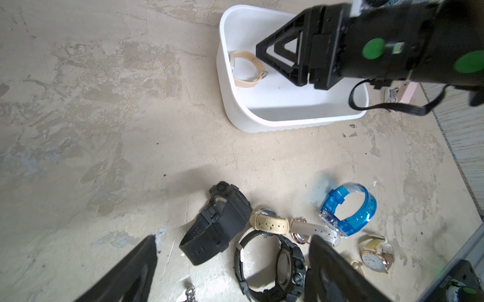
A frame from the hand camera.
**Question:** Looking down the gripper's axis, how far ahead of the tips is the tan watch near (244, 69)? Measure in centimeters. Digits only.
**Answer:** 23.9

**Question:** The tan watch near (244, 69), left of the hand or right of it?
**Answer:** right

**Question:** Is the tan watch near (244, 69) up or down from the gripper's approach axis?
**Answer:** up

